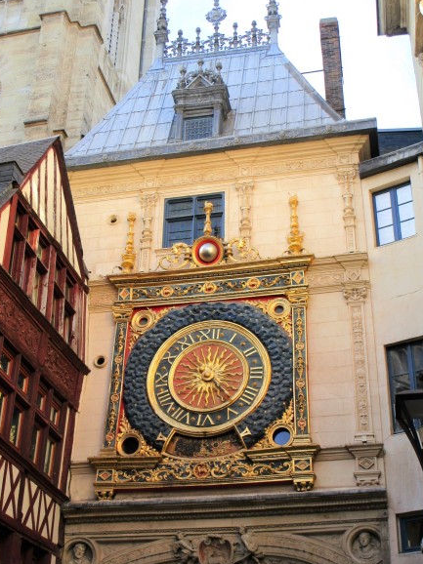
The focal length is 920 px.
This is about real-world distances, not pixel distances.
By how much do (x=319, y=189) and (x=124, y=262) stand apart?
12.5 feet

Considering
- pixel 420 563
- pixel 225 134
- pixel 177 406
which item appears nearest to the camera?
pixel 420 563

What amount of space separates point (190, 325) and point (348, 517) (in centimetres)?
431

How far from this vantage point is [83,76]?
30.4m

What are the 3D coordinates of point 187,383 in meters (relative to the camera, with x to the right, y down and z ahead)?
(-0.41, 1.70, 15.35)

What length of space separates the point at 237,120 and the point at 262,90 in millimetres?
1375

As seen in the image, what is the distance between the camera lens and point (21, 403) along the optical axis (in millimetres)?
13478

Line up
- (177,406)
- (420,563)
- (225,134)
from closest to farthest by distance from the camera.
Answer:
1. (420,563)
2. (177,406)
3. (225,134)

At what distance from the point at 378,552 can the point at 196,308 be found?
5.18m

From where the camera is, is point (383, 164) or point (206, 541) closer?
point (206, 541)

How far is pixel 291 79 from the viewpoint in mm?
20577

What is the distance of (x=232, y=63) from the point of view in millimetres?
21956

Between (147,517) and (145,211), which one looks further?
(145,211)

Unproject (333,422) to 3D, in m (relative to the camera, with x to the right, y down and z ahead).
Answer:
(1.91, 2.19, 14.40)

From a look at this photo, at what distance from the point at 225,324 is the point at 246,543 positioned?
12.5 feet

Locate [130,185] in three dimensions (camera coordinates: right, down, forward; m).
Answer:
(-1.58, -1.87, 18.00)

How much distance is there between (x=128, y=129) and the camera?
20207mm

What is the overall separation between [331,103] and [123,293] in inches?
291

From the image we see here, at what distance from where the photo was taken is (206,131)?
751 inches

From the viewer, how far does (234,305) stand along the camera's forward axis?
1585cm

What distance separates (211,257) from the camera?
648 inches

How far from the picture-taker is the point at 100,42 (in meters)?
31.9
